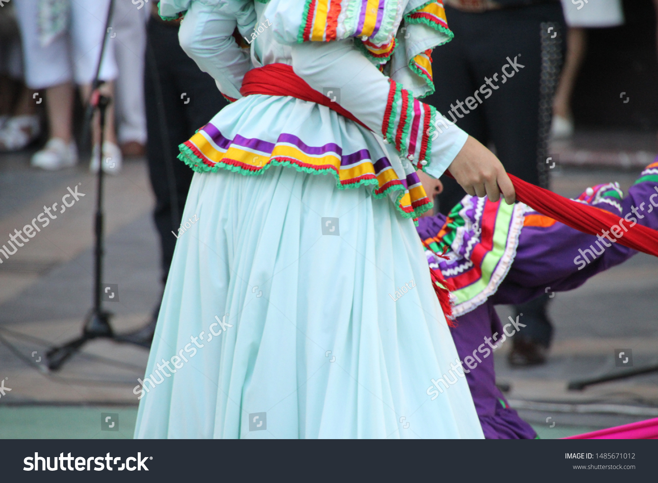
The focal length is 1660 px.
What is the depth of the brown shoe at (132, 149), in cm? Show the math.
Edges: (120, 148), (145, 147)
Physical size parallel to the image plane ≈ 19.1 cm
Size in the image = √((145 − 120)² + (148 − 147)²) = 25 px
Distance from the camera = focal length × physical size ÷ size in the image = 1660 × 19.1 ÷ 25 = 1268.2 cm
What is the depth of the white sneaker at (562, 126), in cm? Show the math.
Edges: (558, 114), (558, 138)
Physical size parallel to the image plane ≈ 19.2 cm
Size in the image = 138 − 114 = 24 px
Distance from the camera = focal length × physical size ÷ size in the image = 1660 × 19.2 ÷ 24 = 1328.0 cm
